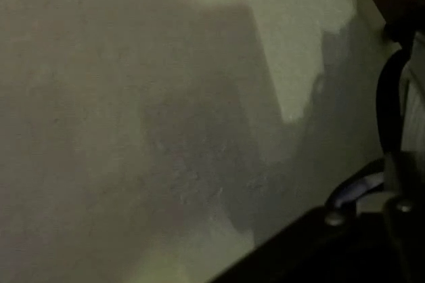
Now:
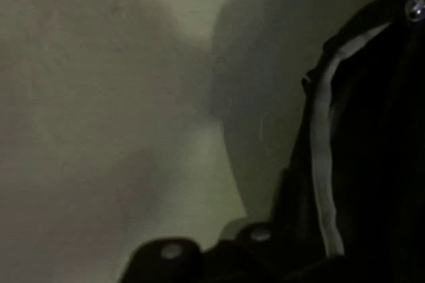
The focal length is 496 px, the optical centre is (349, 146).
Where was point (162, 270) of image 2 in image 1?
on the gripper
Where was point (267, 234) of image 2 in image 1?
on the gripper
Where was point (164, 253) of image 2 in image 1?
on the gripper
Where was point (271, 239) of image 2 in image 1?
on the gripper
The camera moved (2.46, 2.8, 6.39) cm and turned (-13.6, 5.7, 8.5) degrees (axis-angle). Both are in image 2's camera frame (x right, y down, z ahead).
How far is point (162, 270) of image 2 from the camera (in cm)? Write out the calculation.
In image 1: it moves with the camera, so can't triangulate
Depth by eye ~ 10.0 cm
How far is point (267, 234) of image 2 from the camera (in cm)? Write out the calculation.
In image 1: it moves with the camera, so can't triangulate
Depth by eye ~ 11.5 cm
